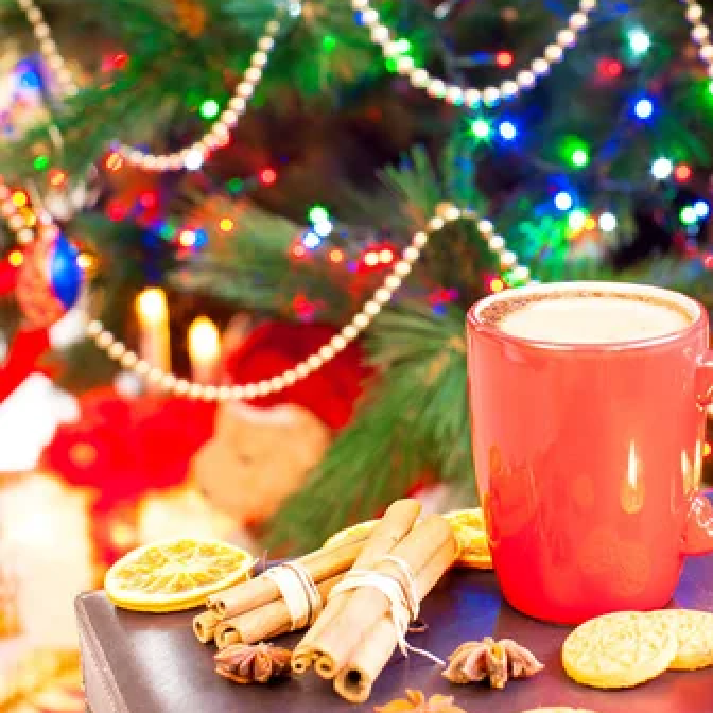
1. How far off is the cinnamon stick at <376, 607> from the dried orange slice at <175, 574>? In inches, please.
Estimated: 3.6 inches.
2. Give me the direct distance from the red mug at <607, 444> to the spot at <557, 627>. In inches, please.
They're about 2.7 inches apart.
3. Distance of the cinnamon stick at <376, 607> from the lens? In inches, please.
Roughly 26.3 inches.
